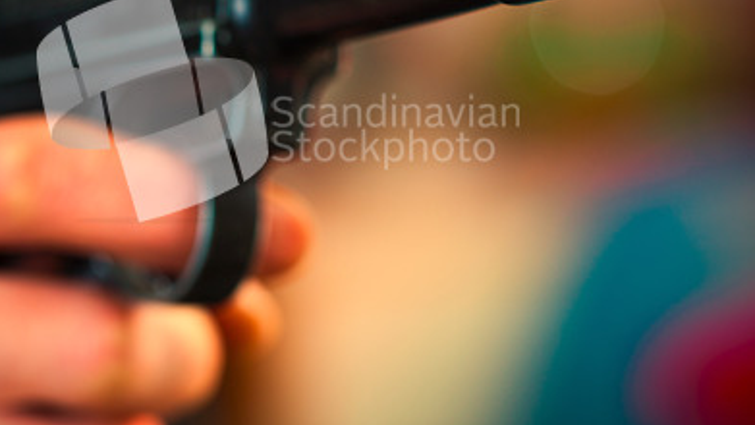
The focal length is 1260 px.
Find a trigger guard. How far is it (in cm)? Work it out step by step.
Position in the image: (203, 261)
Endpoints: (116, 292), (259, 225)
Size in pixels = √((259 - 116)² + (292 - 225)²) = 158 px
Real size ≈ 3.1 cm
Distance = focal length × real size / size in pixels = 1260 × 3.1 / 158 = 24.7 cm
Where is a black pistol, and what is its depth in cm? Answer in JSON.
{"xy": [219, 18], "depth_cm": 23.0}
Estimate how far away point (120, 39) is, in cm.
24.5
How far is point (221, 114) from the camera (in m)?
0.238
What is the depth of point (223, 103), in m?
0.237
